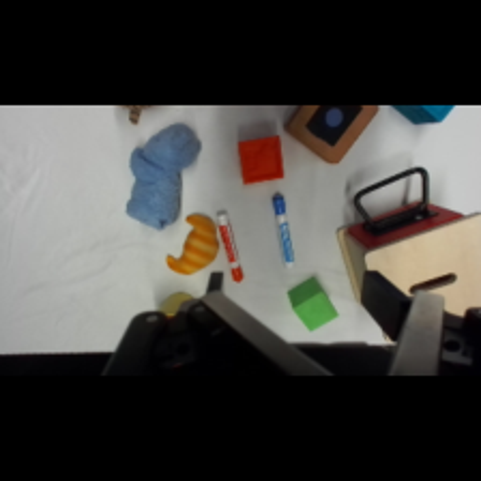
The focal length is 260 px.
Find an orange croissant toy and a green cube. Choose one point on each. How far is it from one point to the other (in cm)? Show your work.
Orange croissant toy: at (196, 243), depth ≈ 41.7 cm
Green cube: at (312, 301), depth ≈ 42.9 cm
Gap in the image plane ≈ 21.2 cm
Depth gap = 42.9 - 41.7 = 1.2 cm
Straight-line distance = sqrt(gap in the image plane^2 + depth gap^2) = sqrt(21.2^2 + 1.2^2) = 21.2 cm
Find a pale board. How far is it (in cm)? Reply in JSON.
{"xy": [424, 252], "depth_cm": 32.7}
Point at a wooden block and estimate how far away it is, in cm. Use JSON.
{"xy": [329, 127], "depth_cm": 34.6}
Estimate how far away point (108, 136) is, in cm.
38.1
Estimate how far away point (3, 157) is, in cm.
38.8
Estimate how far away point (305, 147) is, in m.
0.39
